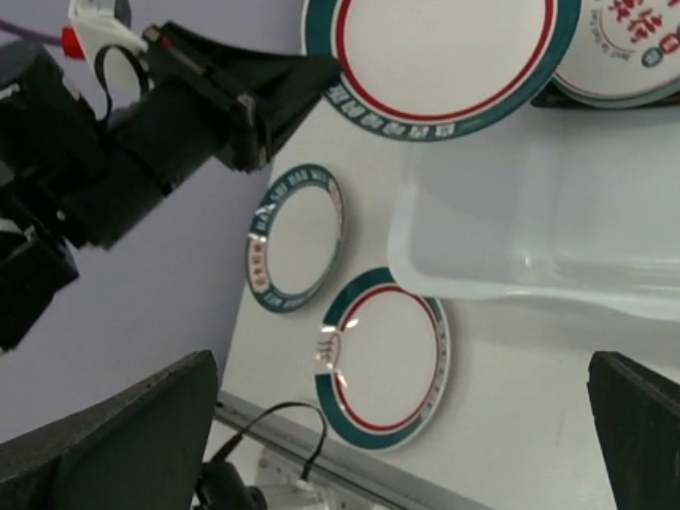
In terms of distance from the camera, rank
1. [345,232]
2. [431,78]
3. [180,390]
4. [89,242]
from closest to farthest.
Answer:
[180,390], [89,242], [431,78], [345,232]

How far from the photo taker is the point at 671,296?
46.5cm

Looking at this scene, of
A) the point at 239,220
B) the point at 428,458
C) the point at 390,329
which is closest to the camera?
the point at 428,458

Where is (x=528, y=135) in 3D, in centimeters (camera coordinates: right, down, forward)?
(18.1, -11.5, 59.0)

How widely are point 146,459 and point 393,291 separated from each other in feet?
1.902

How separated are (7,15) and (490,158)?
1.853ft

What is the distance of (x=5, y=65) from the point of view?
33.5cm

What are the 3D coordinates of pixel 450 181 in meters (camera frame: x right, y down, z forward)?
(0.095, -0.062, 0.531)

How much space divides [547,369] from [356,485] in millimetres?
256

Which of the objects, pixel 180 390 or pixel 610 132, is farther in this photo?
pixel 610 132

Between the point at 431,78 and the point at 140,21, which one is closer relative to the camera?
the point at 431,78

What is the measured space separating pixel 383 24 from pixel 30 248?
27.9 cm

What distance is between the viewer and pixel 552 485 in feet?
1.660

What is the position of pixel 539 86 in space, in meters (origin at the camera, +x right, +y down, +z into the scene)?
(0.131, -0.111, 0.402)

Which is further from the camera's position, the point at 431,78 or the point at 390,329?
the point at 390,329

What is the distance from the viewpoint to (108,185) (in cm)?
37.7

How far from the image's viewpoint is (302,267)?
811 mm

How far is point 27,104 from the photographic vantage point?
333 millimetres

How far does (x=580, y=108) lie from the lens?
544 millimetres

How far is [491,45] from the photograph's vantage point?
42.7cm

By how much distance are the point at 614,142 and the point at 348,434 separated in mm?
401

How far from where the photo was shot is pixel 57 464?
87 millimetres

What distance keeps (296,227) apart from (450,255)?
1.151 ft
